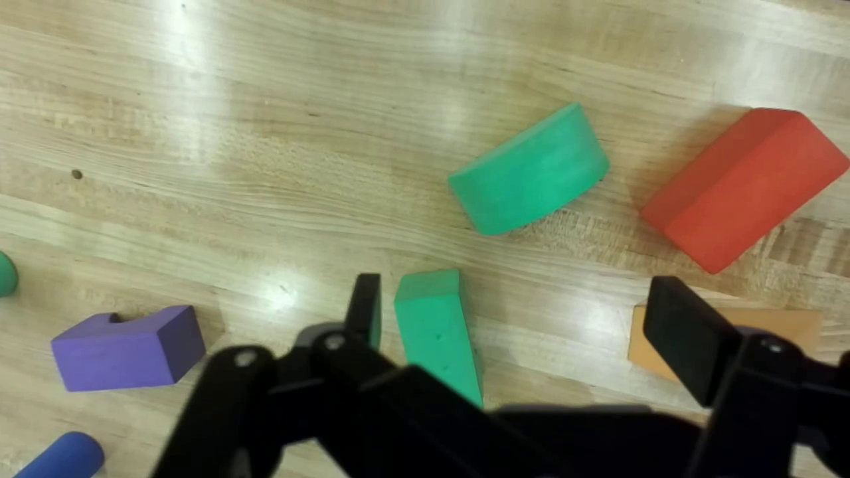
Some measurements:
**Question:** How wide is the purple arch block at (127, 352), for grasping purposes?
A) 1.6 inches
B) 0.4 inches
C) 0.8 inches
**Answer:** A

**Question:** From the camera's point of view, is the red block at (750, 189) or the small green block at (436, 334) farther away?
A) the red block
B) the small green block
**Answer:** B

**Question:** Is the green half-round block at (530, 172) nearer the camera than the purple arch block at (127, 352), or is it the reverse?
A) the purple arch block
B) the green half-round block
**Answer:** B

